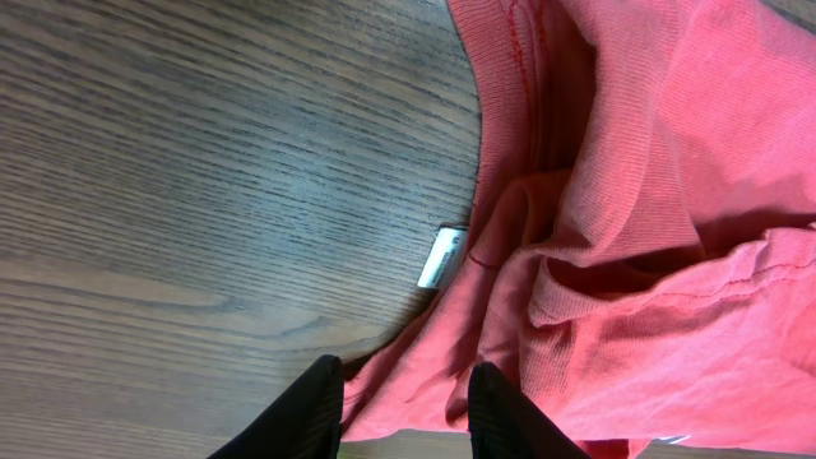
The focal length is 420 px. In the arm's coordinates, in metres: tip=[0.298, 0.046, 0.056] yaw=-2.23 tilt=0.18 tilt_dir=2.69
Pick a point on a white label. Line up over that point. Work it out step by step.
White label: at (446, 254)
Where the gripper would land: (400, 214)
Gap right in the picture ≈ 0.018 m
Gap up in the picture ≈ -0.018 m
Picture right, in the arm's axes = (cos(yaw), sin(yaw)) = (cos(-2.23), sin(-2.23)) = (-0.612, -0.790)
Picture up, in the arm's axes = (-sin(yaw), cos(yaw)) = (0.790, -0.612)
Move = gap right × picture right + gap up × picture up = 0.018 × (-0.612, -0.790) + (-0.018) × (0.790, -0.612) = (-0.025, -0.003) m
Goal = tip + move = (0.298, 0.046) + (-0.025, -0.003) = (0.273, 0.043) m
Length of the move = √((-0.025)² + (-0.003)²) = 0.025 m
Lined up already (within 0.02 m)? 0.025 ≥ 0.02, so no
